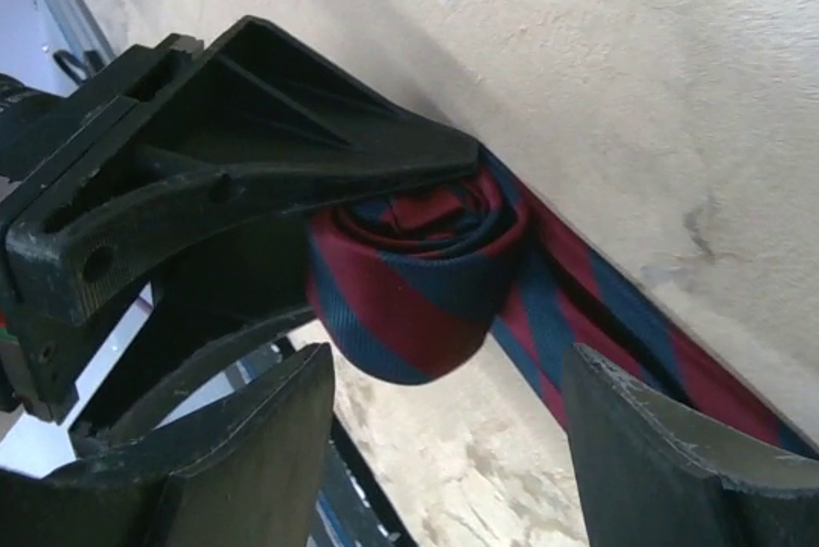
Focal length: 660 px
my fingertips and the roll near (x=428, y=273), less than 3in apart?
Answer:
yes
